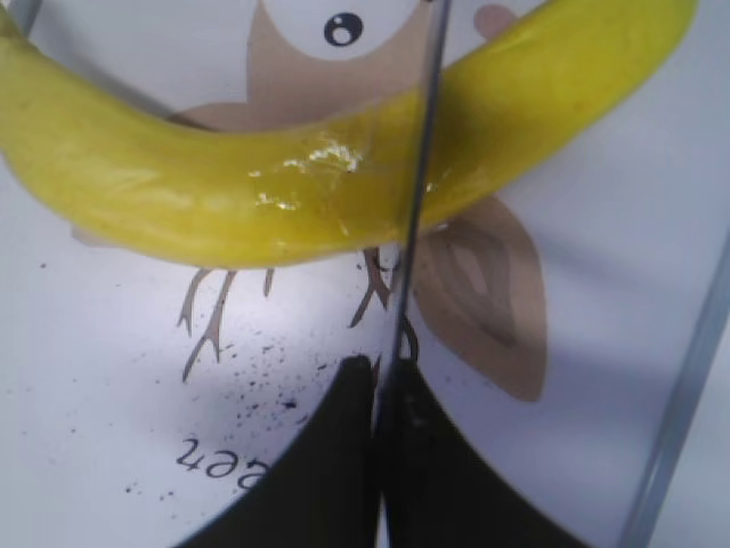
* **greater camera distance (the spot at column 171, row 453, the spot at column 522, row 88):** The spot at column 171, row 453.
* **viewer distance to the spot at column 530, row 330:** 163mm.
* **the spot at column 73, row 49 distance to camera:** 155mm.
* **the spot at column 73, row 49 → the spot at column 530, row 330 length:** 150mm.
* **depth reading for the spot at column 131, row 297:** 159mm.
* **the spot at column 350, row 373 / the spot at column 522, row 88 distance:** 73mm.
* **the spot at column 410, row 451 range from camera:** 83mm.
